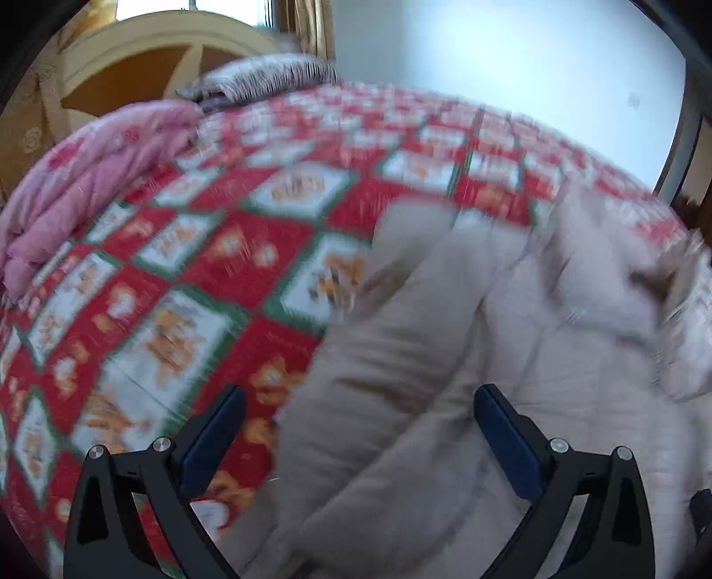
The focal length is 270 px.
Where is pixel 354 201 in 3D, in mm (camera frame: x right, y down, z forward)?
(-4, -100, 249)

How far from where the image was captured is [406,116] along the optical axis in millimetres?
485

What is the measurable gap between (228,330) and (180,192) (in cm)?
26.3

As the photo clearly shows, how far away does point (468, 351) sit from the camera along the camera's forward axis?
0.119 metres

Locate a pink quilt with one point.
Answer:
[85,196]

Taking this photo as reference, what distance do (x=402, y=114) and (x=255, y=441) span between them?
64.0cm

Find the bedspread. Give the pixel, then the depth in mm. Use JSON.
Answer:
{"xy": [178, 276], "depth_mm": 193}

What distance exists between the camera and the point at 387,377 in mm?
108

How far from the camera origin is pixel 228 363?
15.0 centimetres

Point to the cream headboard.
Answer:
(146,40)

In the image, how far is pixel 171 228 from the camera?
0.241 m

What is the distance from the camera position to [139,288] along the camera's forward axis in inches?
7.37

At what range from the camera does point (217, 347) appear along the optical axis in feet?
0.511

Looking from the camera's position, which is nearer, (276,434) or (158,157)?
(276,434)

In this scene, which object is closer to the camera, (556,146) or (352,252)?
(352,252)

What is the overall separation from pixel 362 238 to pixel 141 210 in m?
0.317

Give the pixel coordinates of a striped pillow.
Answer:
(262, 76)

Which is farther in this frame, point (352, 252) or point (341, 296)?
point (352, 252)

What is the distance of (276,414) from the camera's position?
0.133m

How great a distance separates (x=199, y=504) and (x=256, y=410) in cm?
6.5

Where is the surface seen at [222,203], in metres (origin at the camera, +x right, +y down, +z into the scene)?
(-0.148, -0.112, 0.257)
